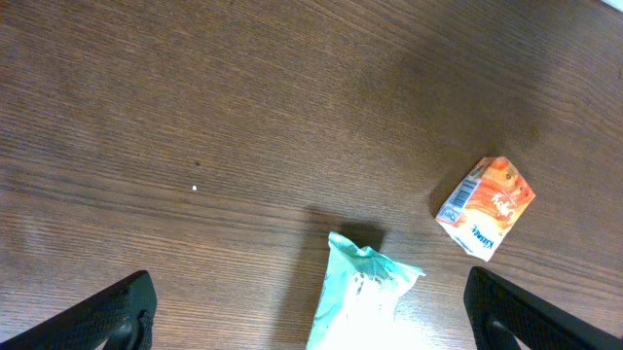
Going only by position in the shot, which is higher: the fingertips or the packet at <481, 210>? the packet at <481, 210>
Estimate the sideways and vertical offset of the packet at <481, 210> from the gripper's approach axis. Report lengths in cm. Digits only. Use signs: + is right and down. [13.8, 6.6]
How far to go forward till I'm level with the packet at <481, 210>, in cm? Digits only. 14.7
